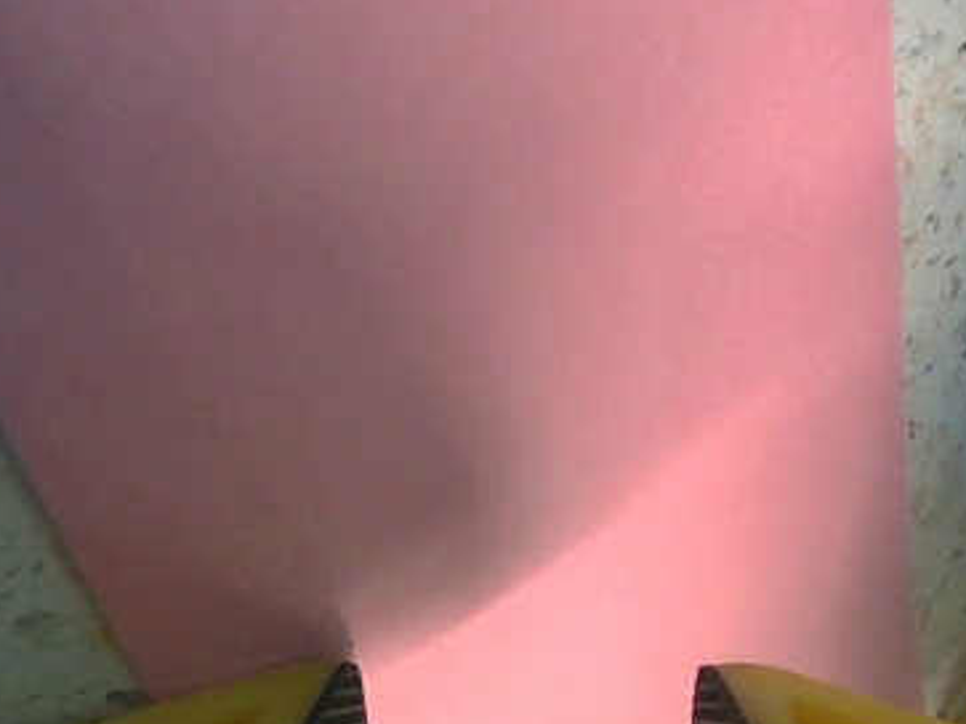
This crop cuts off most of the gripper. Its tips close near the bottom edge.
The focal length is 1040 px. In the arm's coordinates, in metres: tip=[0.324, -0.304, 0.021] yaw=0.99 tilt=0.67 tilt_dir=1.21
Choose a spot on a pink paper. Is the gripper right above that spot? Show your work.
Pink paper: at (461, 174)
Going straight down, the gripper lands at: (460, 655)
Gap right in the image: about 0.000 m
Gap up in the image: about 0.047 m
Image right, in the arm's axes = (cos(yaw), sin(yaw)) = (cos(0.99), sin(0.99)) = (0.549, 0.836)
Image up, in the arm's axes = (-sin(yaw), cos(yaw)) = (-0.836, 0.549)
Move = gap right * image right + gap up * image up = 0.000 * (0.549, 0.836) + 0.047 * (-0.836, 0.549) = (-0.039, 0.026) m
New position = tip + move = (0.324, -0.304) + (-0.039, 0.026) = (0.285, -0.278) m
Distance to move = sqrt((-0.039)^2 + 0.026^2) = 0.047 m
Lined up (within 0.02 m)? 0.047 >= 0.02, so no
